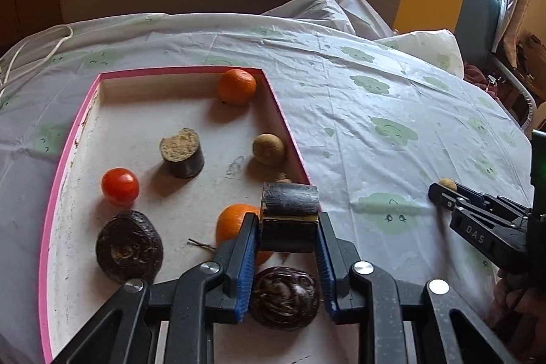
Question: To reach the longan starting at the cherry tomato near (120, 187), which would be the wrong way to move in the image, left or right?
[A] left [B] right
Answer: A

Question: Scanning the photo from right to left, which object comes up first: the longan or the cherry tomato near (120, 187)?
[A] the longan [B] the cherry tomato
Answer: A

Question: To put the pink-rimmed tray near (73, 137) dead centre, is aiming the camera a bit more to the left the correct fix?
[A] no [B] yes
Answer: B

